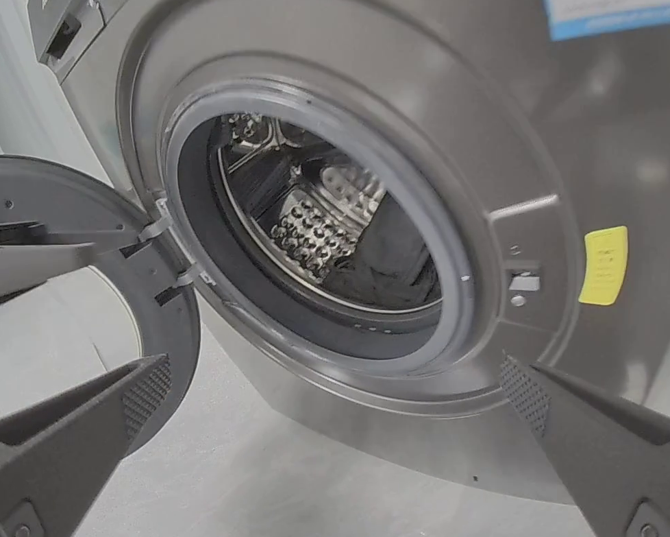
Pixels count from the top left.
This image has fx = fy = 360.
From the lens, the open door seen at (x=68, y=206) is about 33 cm away.
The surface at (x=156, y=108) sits 28 cm from the camera.
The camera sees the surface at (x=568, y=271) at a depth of 18 cm.
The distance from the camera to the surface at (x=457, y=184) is 19 cm.
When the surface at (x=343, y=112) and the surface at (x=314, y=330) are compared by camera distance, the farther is the surface at (x=314, y=330).
